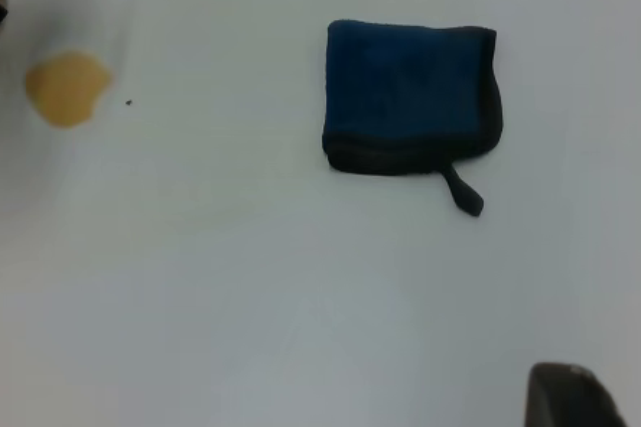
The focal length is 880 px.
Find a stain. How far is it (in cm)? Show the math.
Pixel: (67, 84)
Edges: (37, 109), (103, 65)
Span in the image = √((103 - 37)² + (109 - 65)²) = 79 px
Real span ≈ 5.5 cm
Depth = focal length × real span / span in the image = 880 × 5.5 / 79 = 61.3 cm
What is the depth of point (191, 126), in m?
0.590
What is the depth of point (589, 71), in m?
0.594
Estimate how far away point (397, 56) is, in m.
0.585
